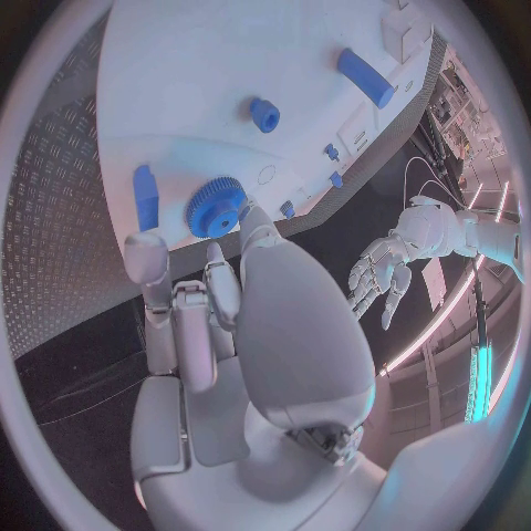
the blue gear at (216,208) grasp width ... 54 mm
